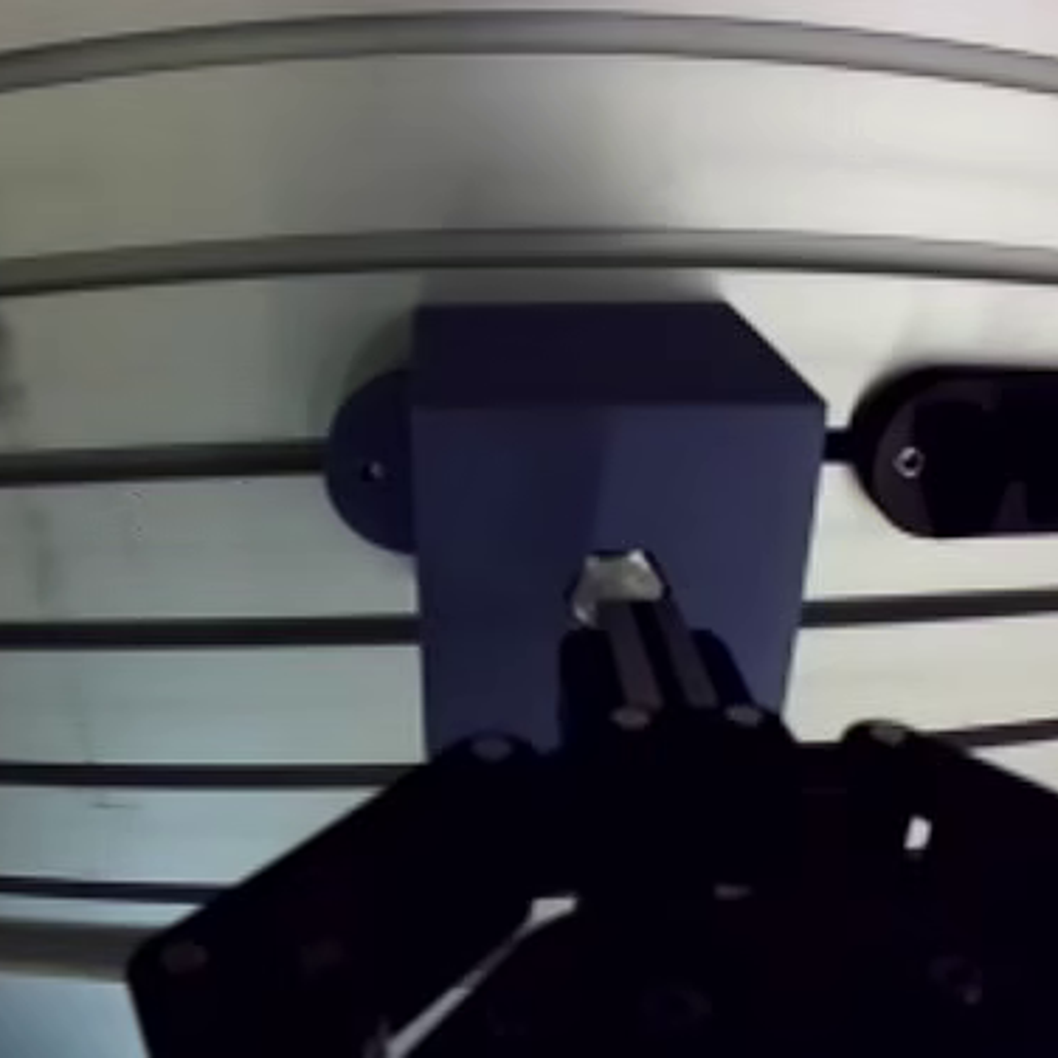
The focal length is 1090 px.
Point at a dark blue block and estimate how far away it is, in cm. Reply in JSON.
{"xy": [614, 420], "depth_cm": 18.5}
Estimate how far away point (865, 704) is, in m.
0.301
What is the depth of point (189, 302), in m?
0.244
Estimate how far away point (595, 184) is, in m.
0.233
